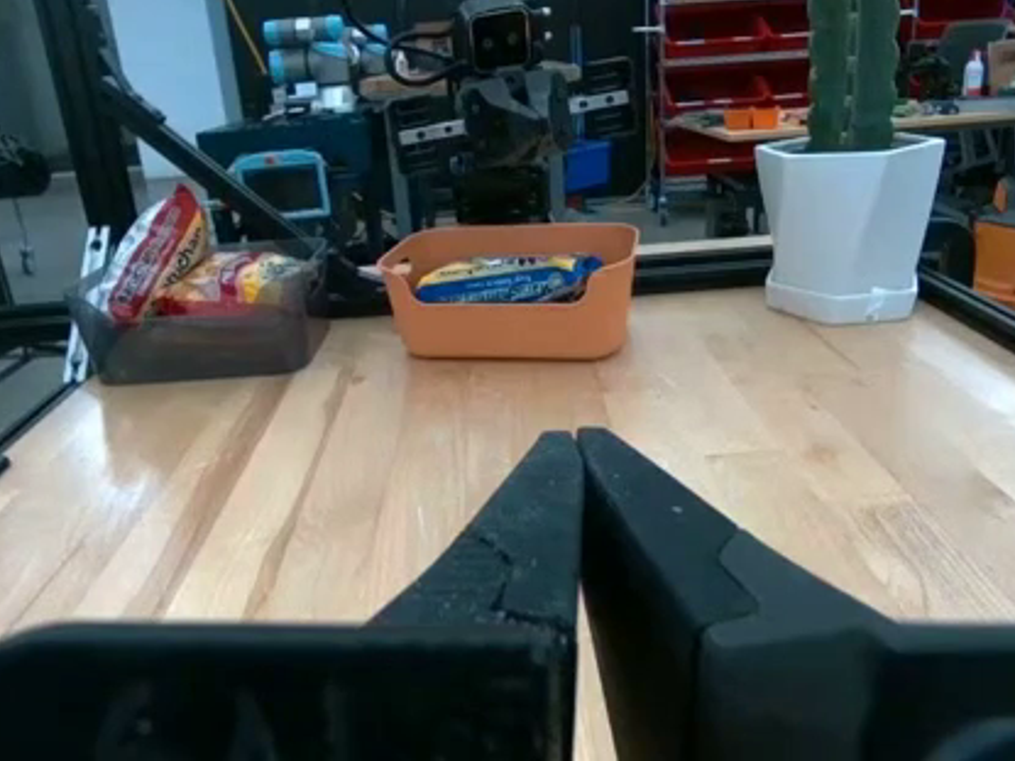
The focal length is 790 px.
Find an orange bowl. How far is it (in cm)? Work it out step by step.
Location: (509, 294)
Opposite edges: (387, 291), (629, 291)
Span in the image = 629 − 387 = 242 px
Physical span ≈ 18.5 cm
Depth = focal length × physical span ÷ span in the image = 790 × 18.5 ÷ 242 = 60.4 cm
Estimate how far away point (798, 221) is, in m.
0.631
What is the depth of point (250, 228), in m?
0.781
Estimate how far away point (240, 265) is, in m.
0.662
